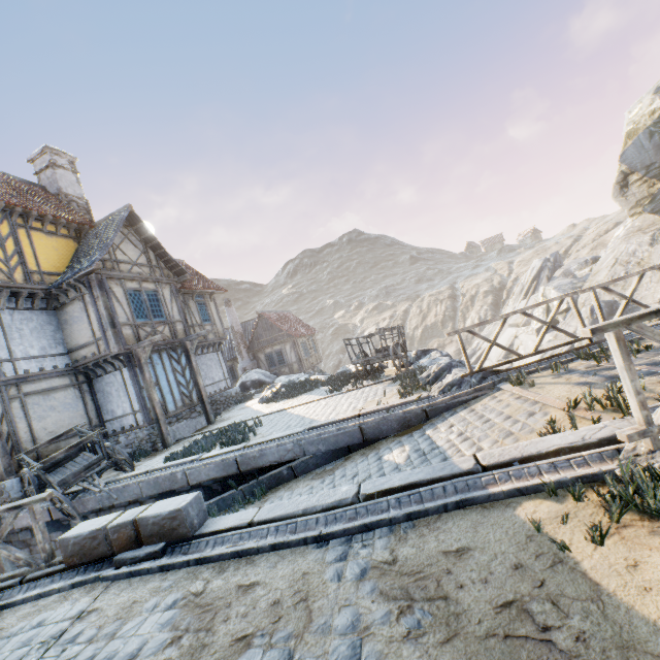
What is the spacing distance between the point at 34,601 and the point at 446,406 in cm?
695

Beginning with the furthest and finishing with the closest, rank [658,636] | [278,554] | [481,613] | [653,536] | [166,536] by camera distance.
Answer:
[166,536], [278,554], [653,536], [481,613], [658,636]

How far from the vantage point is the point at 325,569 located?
3066 mm

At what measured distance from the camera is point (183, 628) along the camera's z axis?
9.55 ft

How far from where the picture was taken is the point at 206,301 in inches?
778

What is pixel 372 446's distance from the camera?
23.3 feet

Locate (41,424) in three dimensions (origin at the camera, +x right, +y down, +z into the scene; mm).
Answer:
(-9717, 3181, 11125)

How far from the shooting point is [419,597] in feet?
8.02

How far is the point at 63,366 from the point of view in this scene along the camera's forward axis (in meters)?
12.4

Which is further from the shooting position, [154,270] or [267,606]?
[154,270]

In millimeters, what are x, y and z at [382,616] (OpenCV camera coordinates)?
(377, 2073, 2391)

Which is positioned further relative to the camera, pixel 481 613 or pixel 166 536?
pixel 166 536

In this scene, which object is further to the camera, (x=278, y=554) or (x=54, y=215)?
(x=54, y=215)

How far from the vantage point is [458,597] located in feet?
7.67

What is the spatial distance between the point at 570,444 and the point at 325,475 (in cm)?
464

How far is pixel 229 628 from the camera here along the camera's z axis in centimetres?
274

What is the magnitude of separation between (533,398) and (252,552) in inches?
185

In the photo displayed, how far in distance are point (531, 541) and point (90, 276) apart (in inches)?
577

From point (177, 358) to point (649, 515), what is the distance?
51.0 ft

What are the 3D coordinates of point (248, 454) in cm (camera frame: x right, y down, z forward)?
(-194, 294, 782)

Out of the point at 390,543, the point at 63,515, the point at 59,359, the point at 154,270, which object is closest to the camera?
the point at 390,543

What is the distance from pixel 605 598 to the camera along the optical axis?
201 cm

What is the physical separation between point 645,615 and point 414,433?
477cm
